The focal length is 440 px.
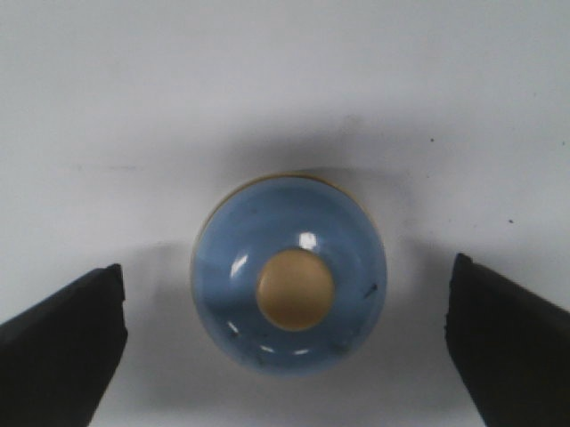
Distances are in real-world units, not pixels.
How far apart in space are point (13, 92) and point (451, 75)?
0.155 metres

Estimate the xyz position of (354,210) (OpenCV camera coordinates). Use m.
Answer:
(0.020, 0.005, 0.129)

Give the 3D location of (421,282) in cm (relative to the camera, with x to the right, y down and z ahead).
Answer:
(4.8, 3.2, 15.6)

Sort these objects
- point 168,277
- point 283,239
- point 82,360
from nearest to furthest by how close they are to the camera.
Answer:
point 82,360, point 283,239, point 168,277

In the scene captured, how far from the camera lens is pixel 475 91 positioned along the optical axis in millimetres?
160

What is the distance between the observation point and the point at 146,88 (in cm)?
15.5

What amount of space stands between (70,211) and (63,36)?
2.41 inches

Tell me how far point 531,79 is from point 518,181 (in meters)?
0.038

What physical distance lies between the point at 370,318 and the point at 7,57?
0.149 m

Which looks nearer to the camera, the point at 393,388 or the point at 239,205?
the point at 239,205

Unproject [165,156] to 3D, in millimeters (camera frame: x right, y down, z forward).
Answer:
(-42, -13, 154)

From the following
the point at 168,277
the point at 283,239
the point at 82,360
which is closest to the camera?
the point at 82,360

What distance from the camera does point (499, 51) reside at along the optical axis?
16.2cm

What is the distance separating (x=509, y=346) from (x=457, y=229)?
0.074 meters

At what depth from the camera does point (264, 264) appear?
0.114m

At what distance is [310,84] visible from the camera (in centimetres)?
15.8

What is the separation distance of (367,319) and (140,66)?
114mm

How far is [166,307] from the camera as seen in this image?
0.152m

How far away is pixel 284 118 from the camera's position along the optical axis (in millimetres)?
157

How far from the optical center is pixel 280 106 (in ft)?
0.515

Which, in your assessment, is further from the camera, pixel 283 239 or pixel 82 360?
pixel 283 239

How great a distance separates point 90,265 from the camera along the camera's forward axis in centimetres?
15.1
